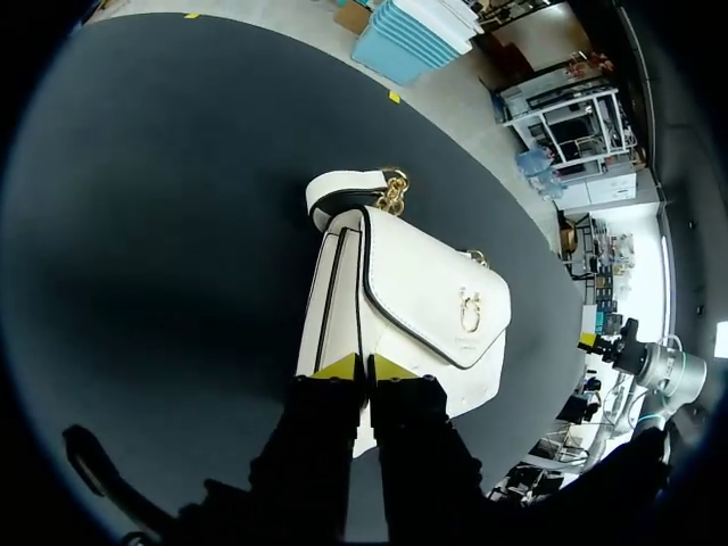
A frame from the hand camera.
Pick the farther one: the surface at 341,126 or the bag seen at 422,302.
The surface at 341,126
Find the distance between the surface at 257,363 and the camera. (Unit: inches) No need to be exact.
6 inches
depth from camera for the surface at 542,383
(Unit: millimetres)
470 millimetres
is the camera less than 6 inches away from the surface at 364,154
No
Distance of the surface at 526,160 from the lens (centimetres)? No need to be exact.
238 centimetres
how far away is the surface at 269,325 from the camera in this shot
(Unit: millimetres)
150 millimetres
